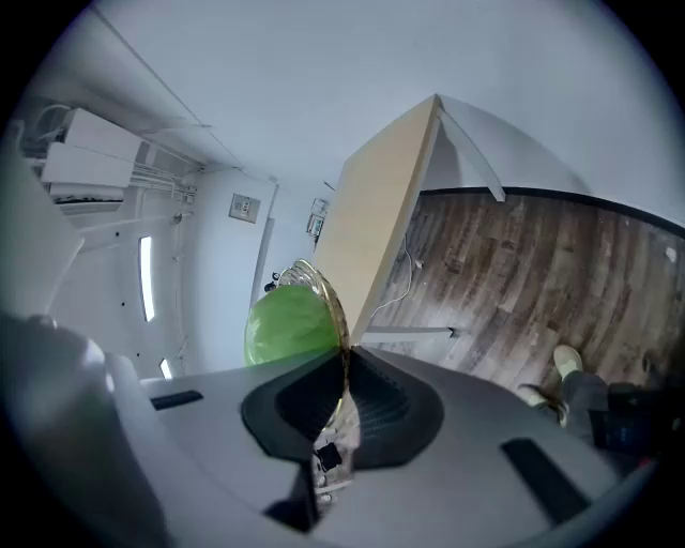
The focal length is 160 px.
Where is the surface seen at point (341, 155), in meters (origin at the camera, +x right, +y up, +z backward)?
(-0.022, 0.992, -1.197)

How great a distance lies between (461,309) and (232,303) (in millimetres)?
4150

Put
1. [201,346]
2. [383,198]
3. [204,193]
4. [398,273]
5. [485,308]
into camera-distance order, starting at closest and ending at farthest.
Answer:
1. [383,198]
2. [485,308]
3. [398,273]
4. [204,193]
5. [201,346]

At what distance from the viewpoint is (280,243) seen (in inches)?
127.41

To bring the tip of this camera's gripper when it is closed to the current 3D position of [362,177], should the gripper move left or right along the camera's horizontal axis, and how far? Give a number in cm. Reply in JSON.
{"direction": "right", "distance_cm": 10.4}

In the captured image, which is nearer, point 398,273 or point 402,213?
point 402,213

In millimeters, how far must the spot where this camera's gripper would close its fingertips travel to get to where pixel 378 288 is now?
446

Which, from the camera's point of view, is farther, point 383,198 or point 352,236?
point 352,236

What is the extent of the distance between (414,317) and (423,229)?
0.763 meters

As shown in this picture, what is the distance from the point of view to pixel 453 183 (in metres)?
0.946

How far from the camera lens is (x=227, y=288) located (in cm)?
313.4

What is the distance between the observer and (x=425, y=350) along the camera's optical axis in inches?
41.14

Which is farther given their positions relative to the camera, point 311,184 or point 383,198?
point 311,184

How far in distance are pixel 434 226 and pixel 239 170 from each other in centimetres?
338.9

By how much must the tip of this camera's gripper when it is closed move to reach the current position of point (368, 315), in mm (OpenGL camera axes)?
(93, -100, -455)

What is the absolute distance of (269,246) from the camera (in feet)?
10.423

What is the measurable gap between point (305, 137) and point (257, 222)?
93.94 inches

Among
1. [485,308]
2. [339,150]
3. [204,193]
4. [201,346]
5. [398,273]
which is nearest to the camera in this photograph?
[485,308]

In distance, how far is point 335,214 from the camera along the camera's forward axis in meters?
1.100

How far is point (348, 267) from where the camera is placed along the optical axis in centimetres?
71.5

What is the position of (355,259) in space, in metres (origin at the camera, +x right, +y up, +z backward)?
(0.047, 0.054, -0.667)

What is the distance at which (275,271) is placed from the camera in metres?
3.408

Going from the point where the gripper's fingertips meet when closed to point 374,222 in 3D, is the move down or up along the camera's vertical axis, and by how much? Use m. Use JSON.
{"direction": "up", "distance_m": 0.246}

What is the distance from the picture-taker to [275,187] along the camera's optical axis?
2.804m

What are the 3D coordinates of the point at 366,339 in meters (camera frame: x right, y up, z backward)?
(0.088, -0.270, -0.614)

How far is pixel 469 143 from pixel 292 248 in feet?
10.877

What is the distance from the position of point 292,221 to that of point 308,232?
454 mm
